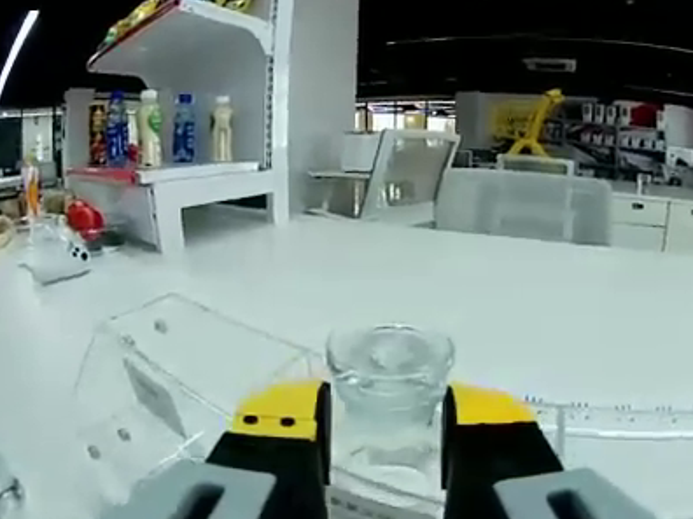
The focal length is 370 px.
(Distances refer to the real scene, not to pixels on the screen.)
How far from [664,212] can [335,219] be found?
1851 mm

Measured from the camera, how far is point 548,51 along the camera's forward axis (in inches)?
163.88

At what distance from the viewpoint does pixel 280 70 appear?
2.829 feet

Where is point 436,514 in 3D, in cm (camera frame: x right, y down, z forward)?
(2.4, 7.8, 8.9)

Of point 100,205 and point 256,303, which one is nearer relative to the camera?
point 256,303

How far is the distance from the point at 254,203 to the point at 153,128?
52.8cm

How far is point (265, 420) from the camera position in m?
0.087

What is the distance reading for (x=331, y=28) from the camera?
2852 mm

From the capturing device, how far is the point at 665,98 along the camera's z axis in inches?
145.47

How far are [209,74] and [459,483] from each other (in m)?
1.127

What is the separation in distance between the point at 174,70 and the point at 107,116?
0.323 metres

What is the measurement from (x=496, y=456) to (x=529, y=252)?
72.5cm

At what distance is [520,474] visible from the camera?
0.062 m

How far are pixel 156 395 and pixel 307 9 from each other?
3194mm

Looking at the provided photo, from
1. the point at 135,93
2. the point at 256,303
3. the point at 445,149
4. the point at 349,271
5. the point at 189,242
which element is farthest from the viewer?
the point at 135,93

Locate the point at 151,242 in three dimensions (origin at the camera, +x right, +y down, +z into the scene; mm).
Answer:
(-422, -25, 720)

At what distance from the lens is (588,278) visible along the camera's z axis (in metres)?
0.540

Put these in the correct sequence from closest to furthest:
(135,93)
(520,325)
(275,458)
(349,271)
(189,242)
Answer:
(275,458) < (520,325) < (349,271) < (189,242) < (135,93)

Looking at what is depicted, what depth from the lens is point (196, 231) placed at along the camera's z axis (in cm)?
89.6

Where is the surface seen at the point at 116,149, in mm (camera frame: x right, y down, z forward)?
(-623, -265, 818)

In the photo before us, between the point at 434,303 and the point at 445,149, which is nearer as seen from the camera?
the point at 434,303

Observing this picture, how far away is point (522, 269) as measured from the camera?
60.8 cm

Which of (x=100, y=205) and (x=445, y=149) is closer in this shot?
(x=100, y=205)
